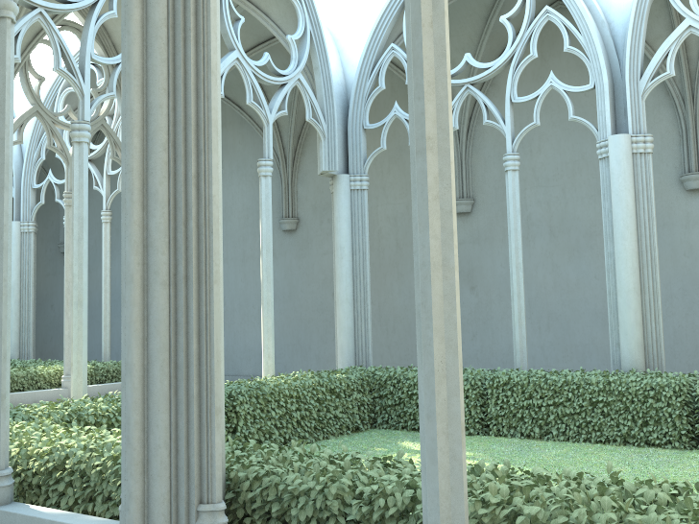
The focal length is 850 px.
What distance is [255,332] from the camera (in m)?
20.9

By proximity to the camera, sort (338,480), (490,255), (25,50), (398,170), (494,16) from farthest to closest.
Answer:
(398,170) > (490,255) > (494,16) > (25,50) > (338,480)

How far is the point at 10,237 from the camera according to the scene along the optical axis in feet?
18.7

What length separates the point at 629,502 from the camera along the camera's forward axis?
11.9ft

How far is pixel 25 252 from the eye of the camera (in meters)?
19.4

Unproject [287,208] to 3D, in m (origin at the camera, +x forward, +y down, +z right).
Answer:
(20.25, -1.27, -1.48)

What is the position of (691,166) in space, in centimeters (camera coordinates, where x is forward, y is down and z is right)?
(1506, -168, 600)

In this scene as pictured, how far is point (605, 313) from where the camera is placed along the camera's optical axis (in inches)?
631

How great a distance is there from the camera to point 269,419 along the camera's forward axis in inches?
422

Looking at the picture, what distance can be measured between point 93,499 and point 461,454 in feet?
10.2

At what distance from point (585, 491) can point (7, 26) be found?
4.65m

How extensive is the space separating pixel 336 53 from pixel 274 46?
3.79 meters

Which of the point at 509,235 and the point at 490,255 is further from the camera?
the point at 490,255

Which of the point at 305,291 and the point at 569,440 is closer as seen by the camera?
the point at 569,440

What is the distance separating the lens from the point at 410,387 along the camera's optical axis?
12.4 meters

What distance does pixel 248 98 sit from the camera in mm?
12224

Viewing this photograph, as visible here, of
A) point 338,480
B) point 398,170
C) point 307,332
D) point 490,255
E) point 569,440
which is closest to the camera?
point 338,480

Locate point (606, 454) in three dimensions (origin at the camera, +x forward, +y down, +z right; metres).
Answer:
(9.94, 2.20, 2.94)

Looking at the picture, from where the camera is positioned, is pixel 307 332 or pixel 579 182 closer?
pixel 579 182

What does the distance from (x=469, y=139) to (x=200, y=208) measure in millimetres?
13766

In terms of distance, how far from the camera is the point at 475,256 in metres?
17.6

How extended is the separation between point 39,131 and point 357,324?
986 centimetres

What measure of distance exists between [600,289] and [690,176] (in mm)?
2617
